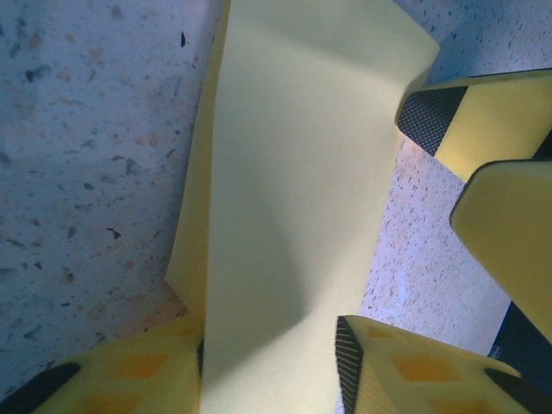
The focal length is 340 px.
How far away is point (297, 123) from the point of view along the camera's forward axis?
0.097 meters

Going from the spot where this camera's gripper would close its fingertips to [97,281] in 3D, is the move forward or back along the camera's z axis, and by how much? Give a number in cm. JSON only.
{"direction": "back", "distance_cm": 1.9}

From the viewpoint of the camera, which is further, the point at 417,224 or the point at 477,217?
the point at 417,224

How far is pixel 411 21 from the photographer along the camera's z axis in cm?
12.2

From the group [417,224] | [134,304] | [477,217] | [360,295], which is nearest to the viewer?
[477,217]

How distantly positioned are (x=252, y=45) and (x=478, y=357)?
0.273 feet

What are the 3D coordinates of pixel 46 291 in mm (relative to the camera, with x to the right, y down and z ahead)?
(-47, 17, 68)

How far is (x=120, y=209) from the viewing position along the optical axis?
0.073 meters

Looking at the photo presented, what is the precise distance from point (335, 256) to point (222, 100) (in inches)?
3.11

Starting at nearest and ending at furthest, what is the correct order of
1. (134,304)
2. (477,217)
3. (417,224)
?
(477,217) → (134,304) → (417,224)

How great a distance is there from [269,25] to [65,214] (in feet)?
0.207

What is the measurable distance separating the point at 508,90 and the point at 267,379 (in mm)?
135

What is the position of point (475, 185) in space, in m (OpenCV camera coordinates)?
(0.037, -0.004, 0.061)

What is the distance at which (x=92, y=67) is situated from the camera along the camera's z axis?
6.1 cm

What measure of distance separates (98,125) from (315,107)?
2.37 inches

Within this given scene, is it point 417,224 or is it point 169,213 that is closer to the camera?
point 169,213

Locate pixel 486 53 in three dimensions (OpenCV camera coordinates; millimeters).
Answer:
(111, -81, 175)

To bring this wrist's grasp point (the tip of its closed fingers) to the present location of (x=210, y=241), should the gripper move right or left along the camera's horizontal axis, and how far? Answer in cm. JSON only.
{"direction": "left", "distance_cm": 1.8}

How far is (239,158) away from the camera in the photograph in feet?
0.285

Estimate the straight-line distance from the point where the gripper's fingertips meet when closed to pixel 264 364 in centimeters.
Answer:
2.9

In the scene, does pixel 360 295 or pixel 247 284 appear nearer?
pixel 247 284

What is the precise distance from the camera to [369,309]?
176 millimetres

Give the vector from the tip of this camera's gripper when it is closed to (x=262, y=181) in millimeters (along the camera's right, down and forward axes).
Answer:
(-5, -41, 1)

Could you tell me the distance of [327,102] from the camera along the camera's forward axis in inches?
4.08

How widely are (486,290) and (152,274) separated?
1.304 ft

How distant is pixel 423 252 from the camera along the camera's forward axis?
202mm

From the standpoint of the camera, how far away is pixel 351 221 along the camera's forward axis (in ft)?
0.438
